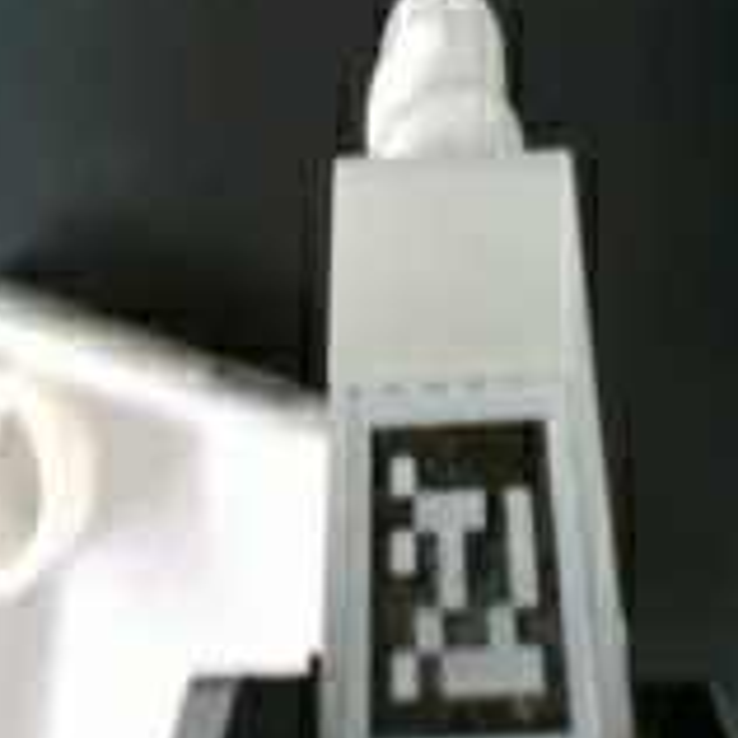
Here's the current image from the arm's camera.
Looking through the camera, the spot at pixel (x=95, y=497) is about 0.218 m away.
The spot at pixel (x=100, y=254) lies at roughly 0.216 m from the camera.
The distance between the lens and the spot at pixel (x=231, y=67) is 0.212 m.
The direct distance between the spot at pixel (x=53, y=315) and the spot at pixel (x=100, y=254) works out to 0.015 m.
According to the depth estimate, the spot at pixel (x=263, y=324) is 0.215 m from the camera.
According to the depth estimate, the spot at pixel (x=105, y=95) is 0.214 m from the camera.
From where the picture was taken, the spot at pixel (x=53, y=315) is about 0.212 m away.
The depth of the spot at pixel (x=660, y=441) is 0.210 m.
